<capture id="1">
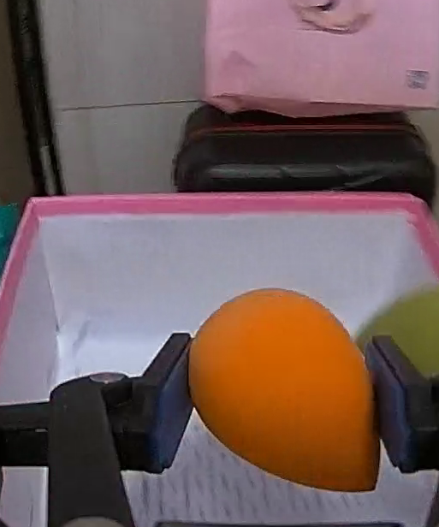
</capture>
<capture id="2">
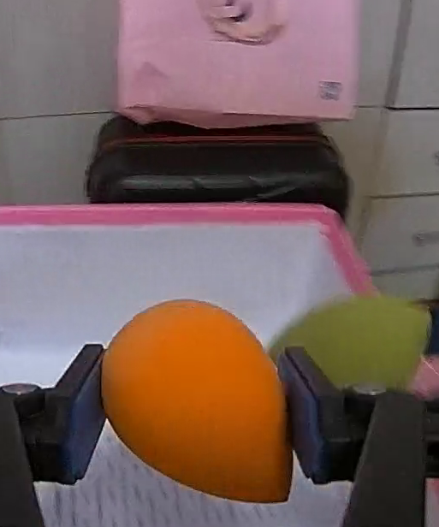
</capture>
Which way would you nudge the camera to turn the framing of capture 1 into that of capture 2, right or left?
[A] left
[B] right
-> [B] right
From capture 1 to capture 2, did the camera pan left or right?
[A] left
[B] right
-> [B] right
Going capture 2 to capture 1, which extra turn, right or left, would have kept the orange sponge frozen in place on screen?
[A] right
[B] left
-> [A] right
